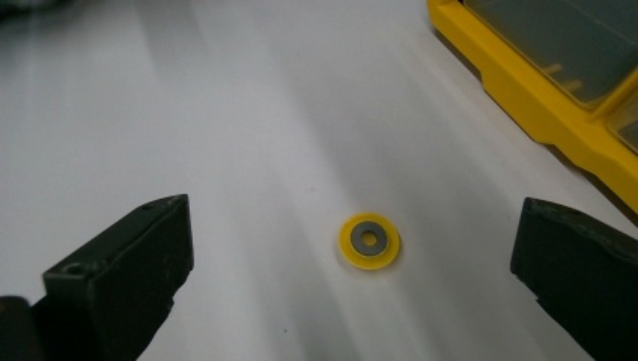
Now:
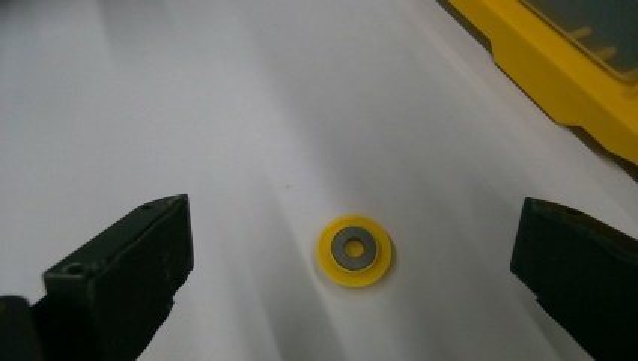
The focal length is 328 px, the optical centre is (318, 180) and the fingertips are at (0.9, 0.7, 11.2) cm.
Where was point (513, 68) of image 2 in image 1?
[499, 95]
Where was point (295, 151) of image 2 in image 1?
[315, 160]
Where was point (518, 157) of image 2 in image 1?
[503, 168]
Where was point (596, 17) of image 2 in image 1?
[566, 57]
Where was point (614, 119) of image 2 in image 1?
[578, 139]
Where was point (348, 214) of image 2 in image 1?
[363, 212]
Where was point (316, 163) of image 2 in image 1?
[334, 170]
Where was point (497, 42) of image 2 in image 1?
[485, 73]
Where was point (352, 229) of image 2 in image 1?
[368, 223]
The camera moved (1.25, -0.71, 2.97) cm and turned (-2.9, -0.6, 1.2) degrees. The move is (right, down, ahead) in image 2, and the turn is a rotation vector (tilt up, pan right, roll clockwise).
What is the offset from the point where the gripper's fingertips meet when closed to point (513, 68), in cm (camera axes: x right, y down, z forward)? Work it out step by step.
Same point in image 1: (499, 95)
Lens distortion: small
Without the rotation = (499, 95) rotated by (2.9, 0.6, -1.2) degrees = (504, 73)
Disparity in x = 504 − 513 = -9 px, too small to triangulate
Depth ≈ 17.0 cm
Right of the camera = (x − centre x) × depth ÷ focal length = (513 − 318) × 17.0 ÷ 328 = 10.1 cm
Down from the camera = (y − centre y) × depth ÷ focal length = (68 − 180) × 17.0 ÷ 328 = -5.8 cm
From the fingertips = (right, down, depth) − fingertips = (10.1, -5.8, 17.0) − (0.9, 0.7, 11.2) = (9.2, -6.5, 5.8) cm
If I closed now, would that point be between the fingertips? no
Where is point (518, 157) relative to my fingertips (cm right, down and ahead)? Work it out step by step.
Same point in image 1: (503, 168)
Lens distortion: small
Without the rotation = (503, 168) rotated by (2.9, 0.6, -1.2) degrees = (508, 147)
Disparity in x = 508 − 518 = -10 px
Pixels from centre = 508 − 318 = 190 px
Depth = (focal length × move right − pixels from centre × move ahead) ÷ disparity = (328 × 1.25 − 190 × 2.97) ÷ (-10) = (410 − 564.3) ÷ (-10) = -154.3 ÷ (-10) = 15.4 cm
Right of the camera = (x − centre x) × depth ÷ focal length = (518 − 318) × 15.4 ÷ 328 = 9.4 cm
Down from the camera = (y − centre y) × depth ÷ focal length = (157 − 180) × 15.4 ÷ 328 = -1.1 cm
From the fingertips = (right, down, depth) − fingertips = (9.4, -1.1, 15.4) − (0.9, 0.7, 11.2) = (8.5, -1.8, 4.2) cm
If I closed now, would that point be between the fingertips? no
